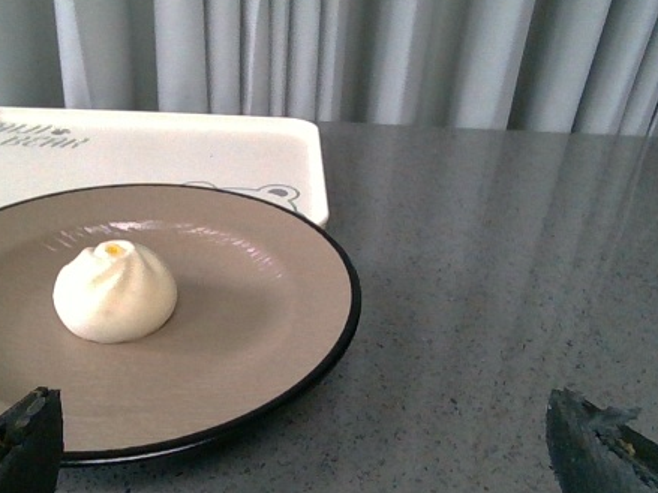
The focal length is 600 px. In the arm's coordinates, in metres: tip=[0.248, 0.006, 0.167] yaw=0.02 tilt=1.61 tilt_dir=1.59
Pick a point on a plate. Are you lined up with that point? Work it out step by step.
Plate: pixel (257, 310)
Going straight down, the gripper lands: below the image
Gap right in the image ≈ -0.002 m
Gap up in the image ≈ 0.179 m
Image right, in the arm's axes = (cos(yaw), sin(yaw)) = (cos(0.02), sin(0.02)) = (1.000, 0.020)
Image up, in the arm's axes = (-sin(yaw), cos(yaw)) = (-0.020, 1.000)
Move = gap right × image right + gap up × image up = -0.002 × (1.000, 0.020) + 0.179 × (-0.020, 1.000) = (-0.006, 0.179) m
Goal = tip + move = (0.248, 0.006) + (-0.006, 0.179) = (0.242, 0.185) m
Distance to move = √((-0.006)² + 0.179²) = 0.179 m
Lined up (within 0.02 m)? 0.179 ≥ 0.02, so no
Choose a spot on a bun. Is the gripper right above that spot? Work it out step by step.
Bun: pixel (114, 291)
Going straight down, the gripper lands: below the image
Gap right in the image ≈ -0.066 m
Gap up in the image ≈ 0.155 m
Image right, in the arm's axes = (cos(yaw), sin(yaw)) = (cos(0.02), sin(0.02)) = (1.000, 0.020)
Image up, in the arm's axes = (-sin(yaw), cos(yaw)) = (-0.020, 1.000)
Move = gap right × image right + gap up × image up = -0.066 × (1.000, 0.020) + 0.155 × (-0.020, 1.000) = (-0.069, 0.154) m
Goal = tip + move = (0.248, 0.006) + (-0.069, 0.154) = (0.179, 0.160) m
Distance to move = √((-0.069)² + 0.154²) = 0.169 m
Lined up (within 0.02 m)? 0.169 ≥ 0.02, so no
